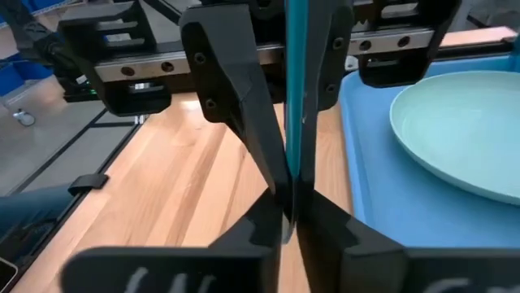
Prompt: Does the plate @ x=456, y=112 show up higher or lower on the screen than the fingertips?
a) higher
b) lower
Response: a)

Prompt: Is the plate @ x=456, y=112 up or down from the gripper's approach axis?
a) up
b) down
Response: b)

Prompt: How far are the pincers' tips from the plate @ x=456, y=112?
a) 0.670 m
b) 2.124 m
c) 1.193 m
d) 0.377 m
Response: d)

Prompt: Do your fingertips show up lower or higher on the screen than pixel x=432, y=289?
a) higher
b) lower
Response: a)

